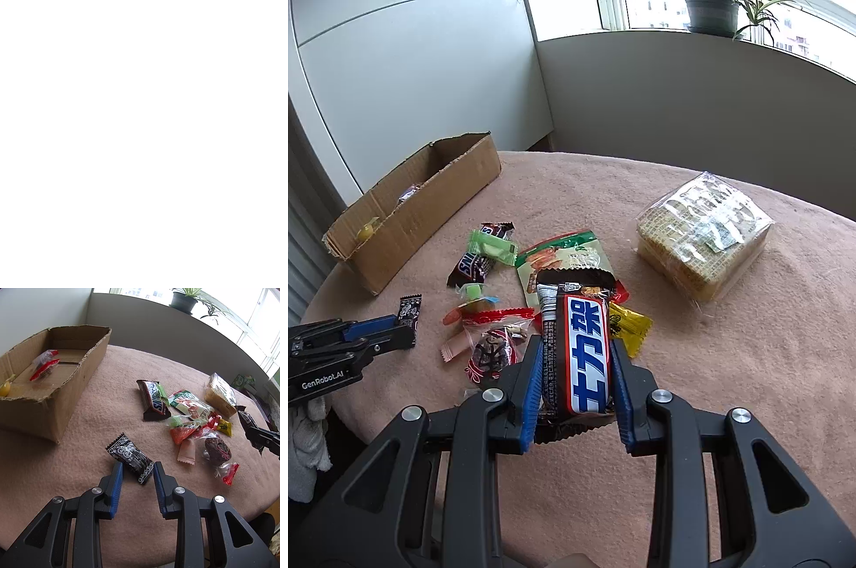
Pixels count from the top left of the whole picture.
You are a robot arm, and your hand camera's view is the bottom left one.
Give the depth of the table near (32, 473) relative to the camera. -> 8.9 cm
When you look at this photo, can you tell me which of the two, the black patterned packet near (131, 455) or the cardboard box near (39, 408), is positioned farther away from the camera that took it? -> the black patterned packet
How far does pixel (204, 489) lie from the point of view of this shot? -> 13.1 cm
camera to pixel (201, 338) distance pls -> 59.5 cm
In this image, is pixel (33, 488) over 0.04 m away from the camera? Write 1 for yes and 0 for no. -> 1
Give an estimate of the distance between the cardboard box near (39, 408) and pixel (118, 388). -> 13.5 cm
